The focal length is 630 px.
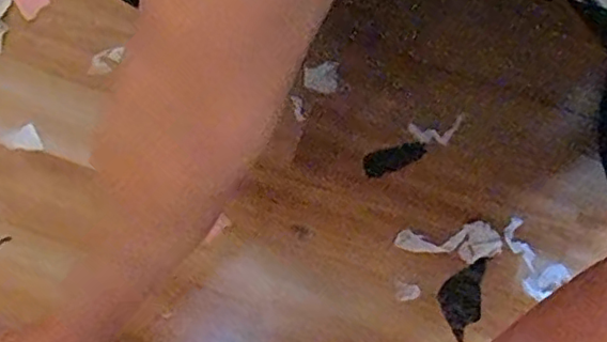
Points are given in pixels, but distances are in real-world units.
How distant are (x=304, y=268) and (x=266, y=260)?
38 millimetres

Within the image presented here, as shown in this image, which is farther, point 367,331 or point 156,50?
point 367,331

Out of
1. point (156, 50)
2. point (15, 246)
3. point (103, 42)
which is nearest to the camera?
point (156, 50)

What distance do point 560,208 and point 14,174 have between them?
21.49 inches

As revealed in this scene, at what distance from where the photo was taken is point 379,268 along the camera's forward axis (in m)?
0.614

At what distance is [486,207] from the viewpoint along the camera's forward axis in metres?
0.634

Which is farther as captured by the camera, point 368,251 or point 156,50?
point 368,251

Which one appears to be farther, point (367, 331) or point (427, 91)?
point (427, 91)

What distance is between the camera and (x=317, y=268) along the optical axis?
2.018ft

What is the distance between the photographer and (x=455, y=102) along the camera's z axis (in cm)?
65.6

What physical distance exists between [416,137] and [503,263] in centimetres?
15.3

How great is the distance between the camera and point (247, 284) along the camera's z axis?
607mm

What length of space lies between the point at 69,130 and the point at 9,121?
0.212 ft

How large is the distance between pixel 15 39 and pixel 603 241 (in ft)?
2.081

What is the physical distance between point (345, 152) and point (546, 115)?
21.5cm

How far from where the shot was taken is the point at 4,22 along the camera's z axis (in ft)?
2.179

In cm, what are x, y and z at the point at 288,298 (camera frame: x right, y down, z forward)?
(-1.5, 12.3, 60.7)

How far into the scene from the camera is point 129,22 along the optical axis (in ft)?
2.164

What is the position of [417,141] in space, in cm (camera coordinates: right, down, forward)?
(11.8, -3.0, 64.9)

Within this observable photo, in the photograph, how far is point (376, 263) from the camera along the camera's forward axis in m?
0.615

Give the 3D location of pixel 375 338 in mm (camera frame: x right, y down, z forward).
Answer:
(68, 159, 595)

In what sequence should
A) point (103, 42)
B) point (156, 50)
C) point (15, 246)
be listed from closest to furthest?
point (156, 50)
point (15, 246)
point (103, 42)

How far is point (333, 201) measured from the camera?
0.627 m
